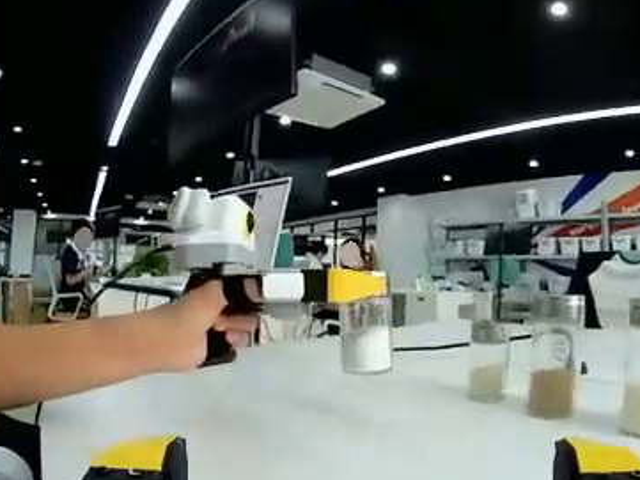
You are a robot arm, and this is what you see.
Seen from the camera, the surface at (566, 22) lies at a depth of 217 cm.
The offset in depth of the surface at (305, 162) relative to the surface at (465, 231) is -326 cm.
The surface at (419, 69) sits 339 cm from the camera.
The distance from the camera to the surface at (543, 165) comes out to 488 cm.
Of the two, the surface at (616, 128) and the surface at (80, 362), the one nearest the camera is the surface at (80, 362).
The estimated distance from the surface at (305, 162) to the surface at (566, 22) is 242 cm.
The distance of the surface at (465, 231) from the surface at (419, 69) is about 288 cm.
